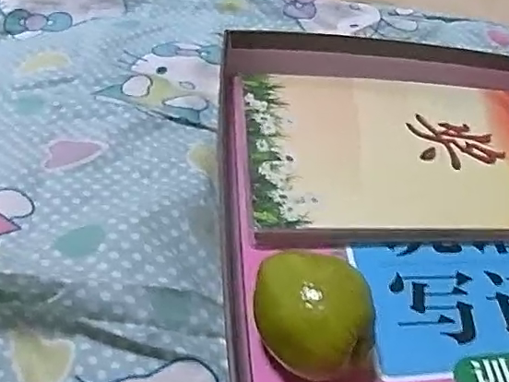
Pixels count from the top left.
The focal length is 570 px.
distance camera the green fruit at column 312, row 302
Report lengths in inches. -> 7.3
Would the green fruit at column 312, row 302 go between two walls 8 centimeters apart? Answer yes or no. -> Yes
